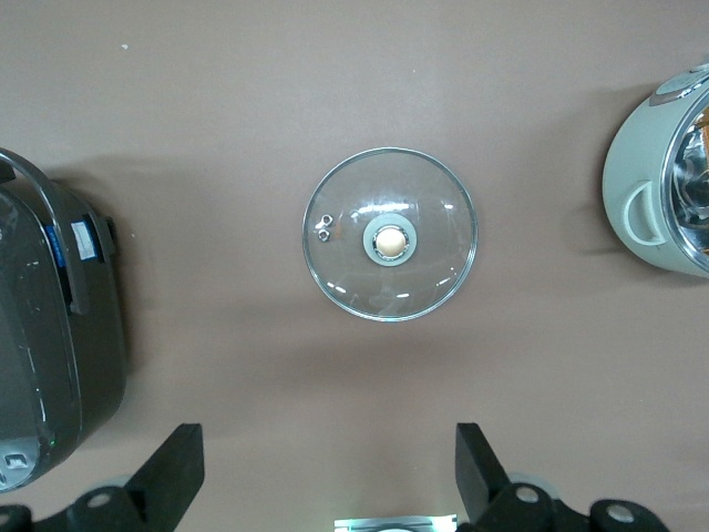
estimated width of the lid at 390,226 - 9.4 in
range to the lid at 390,226 - 22.2 in
